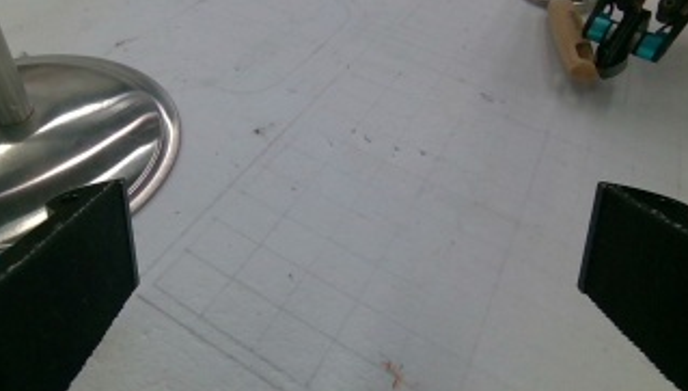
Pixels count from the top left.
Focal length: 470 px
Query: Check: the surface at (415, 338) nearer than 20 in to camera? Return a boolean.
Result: true
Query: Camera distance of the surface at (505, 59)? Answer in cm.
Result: roughly 33.4 cm
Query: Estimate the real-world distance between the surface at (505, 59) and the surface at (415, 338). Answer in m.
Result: roughly 0.228 m
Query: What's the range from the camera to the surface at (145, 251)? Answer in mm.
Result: roughly 190 mm
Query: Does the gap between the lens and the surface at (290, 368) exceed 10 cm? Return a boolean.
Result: true
